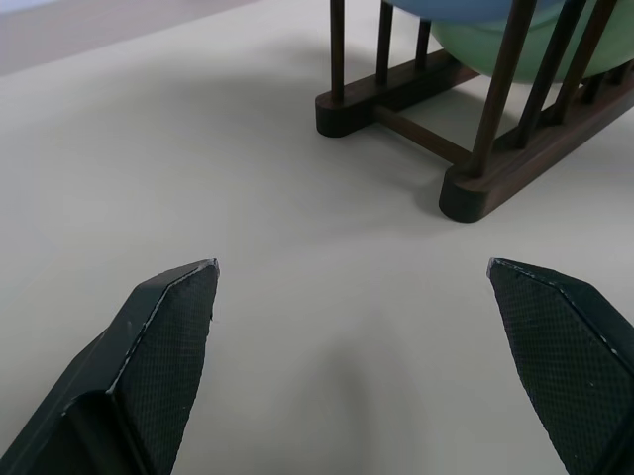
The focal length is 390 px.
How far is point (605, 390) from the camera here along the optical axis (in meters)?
0.061

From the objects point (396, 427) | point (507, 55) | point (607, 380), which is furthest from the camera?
point (507, 55)

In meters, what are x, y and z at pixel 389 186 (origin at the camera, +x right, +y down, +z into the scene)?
(0.039, -0.029, 0.213)

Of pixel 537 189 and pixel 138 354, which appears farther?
pixel 537 189

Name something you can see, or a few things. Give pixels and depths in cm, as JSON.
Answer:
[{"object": "rack", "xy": [476, 188], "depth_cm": 18.1}]

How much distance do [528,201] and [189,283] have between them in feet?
0.602

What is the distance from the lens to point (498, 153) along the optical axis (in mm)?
199

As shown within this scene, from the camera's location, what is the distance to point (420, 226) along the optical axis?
19.1 centimetres

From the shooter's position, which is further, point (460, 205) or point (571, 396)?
point (460, 205)

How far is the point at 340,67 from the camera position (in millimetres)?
230

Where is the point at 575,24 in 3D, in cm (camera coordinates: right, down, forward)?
(10.9, -9.1, 16.3)

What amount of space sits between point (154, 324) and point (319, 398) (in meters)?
0.076

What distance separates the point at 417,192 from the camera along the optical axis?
209 mm

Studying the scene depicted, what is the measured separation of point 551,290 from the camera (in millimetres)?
76

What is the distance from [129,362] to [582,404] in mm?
76

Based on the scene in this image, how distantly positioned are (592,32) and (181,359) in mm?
227

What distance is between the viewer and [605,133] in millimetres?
246

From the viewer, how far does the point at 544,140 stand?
210 mm
